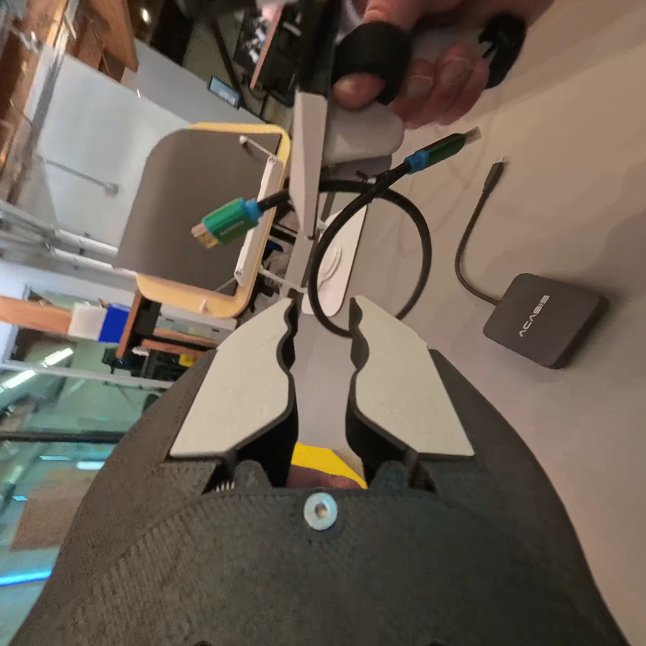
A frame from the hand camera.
Point (517, 378) vs point (112, 66): is the first one farther from the camera?
Answer: no
I'd like the distance from the camera to point (515, 307).
Answer: It's about 8.8 in away.
depth from camera for point (78, 226)
Answer: Point (78, 226) sits about 142.7 in away.
